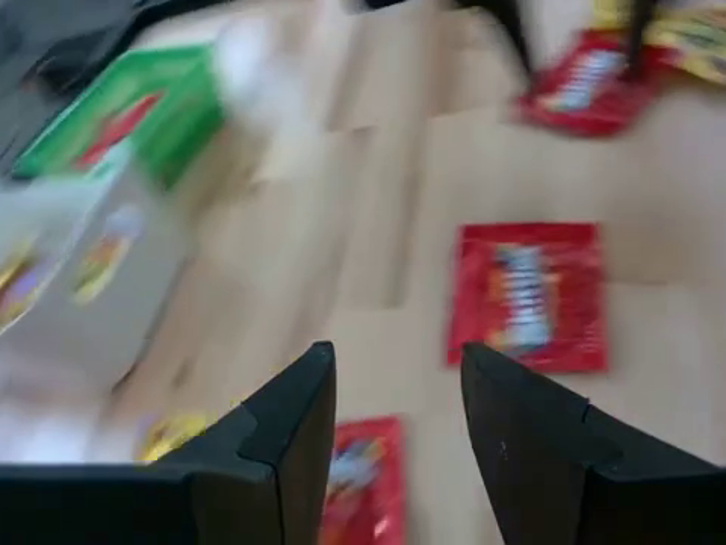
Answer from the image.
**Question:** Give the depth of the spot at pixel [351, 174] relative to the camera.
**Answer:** About 33.6 centimeters from the camera.

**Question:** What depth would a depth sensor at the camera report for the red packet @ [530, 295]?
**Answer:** That's 23.4 centimeters.

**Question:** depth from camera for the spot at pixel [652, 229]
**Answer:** About 24.2 centimeters from the camera.

